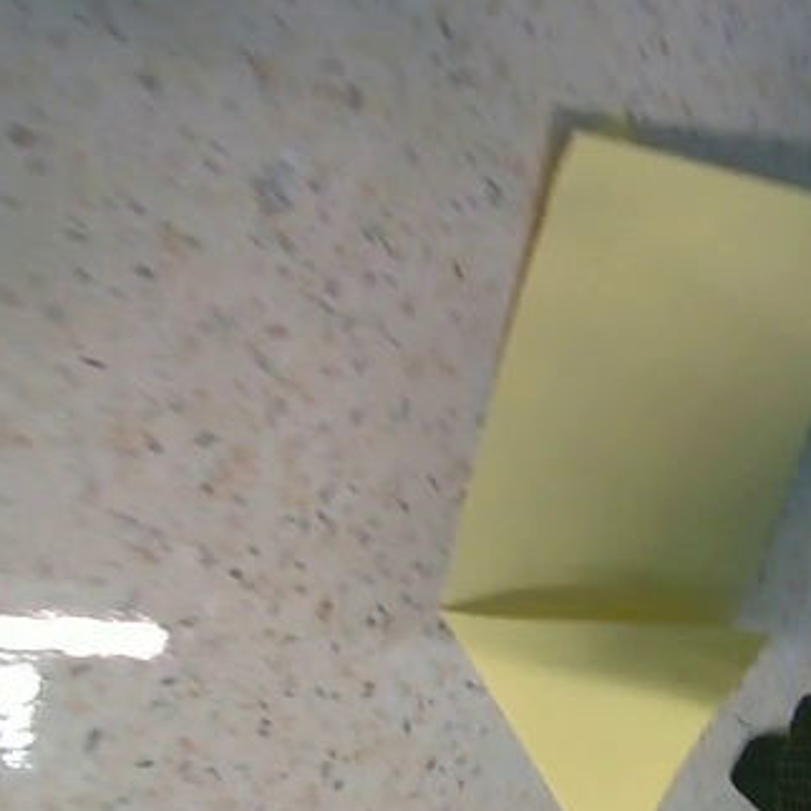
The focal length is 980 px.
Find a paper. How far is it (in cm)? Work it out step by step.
Position in the image: (688, 290)
Opposite edges: (545, 779), (729, 171)
Size in the image = √((729 − 545)² + (779 − 171)²) = 635 px
True size ≈ 15.1 cm
Depth = focal length × true size ÷ size in the image = 980 × 15.1 ÷ 635 = 23.3 cm
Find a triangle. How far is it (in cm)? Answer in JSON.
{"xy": [610, 703], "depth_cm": 24.8}
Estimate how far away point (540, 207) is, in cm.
18.4
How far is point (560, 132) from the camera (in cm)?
18.2
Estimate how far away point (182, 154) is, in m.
0.14
